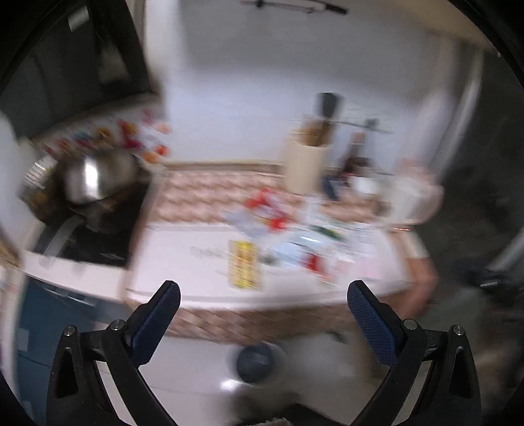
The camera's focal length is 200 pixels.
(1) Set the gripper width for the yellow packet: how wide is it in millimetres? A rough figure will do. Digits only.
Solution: 80
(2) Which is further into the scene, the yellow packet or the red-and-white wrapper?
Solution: red-and-white wrapper
